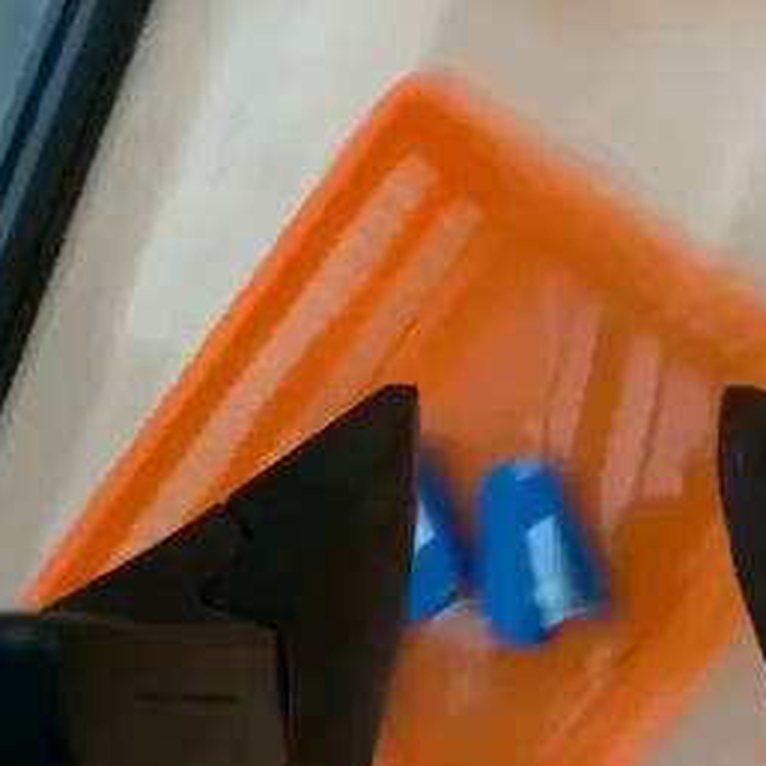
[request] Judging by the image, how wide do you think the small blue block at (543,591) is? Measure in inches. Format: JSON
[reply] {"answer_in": 0.9}
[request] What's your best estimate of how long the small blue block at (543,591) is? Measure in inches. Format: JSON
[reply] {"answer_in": 1.4}
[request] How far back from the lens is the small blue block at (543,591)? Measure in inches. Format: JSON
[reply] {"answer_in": 8.1}
